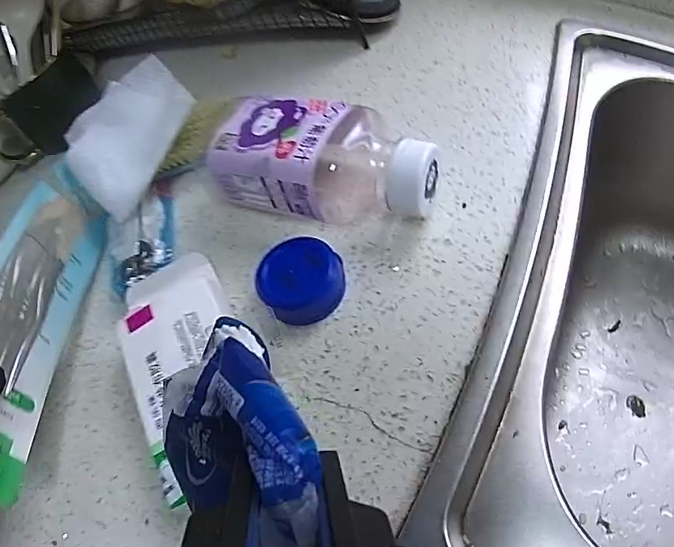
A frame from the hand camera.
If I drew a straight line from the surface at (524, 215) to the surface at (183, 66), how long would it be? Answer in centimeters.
36.2 centimeters

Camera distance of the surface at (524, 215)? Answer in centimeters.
25.5 centimeters

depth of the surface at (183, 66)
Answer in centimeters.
44.8 centimeters

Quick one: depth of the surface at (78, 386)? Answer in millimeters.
268 millimeters

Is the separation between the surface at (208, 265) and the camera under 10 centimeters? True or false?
false

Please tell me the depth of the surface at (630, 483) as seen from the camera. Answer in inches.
13.1 inches

